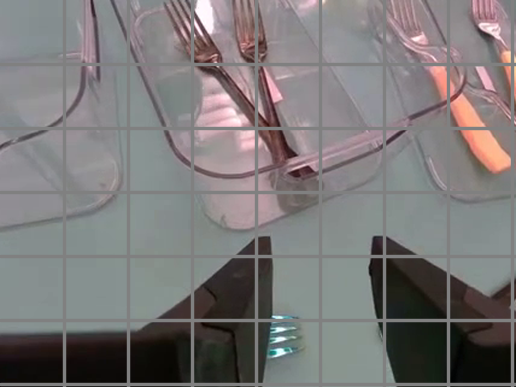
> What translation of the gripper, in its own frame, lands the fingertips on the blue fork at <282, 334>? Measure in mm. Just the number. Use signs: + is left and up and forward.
(15, -111, 102)
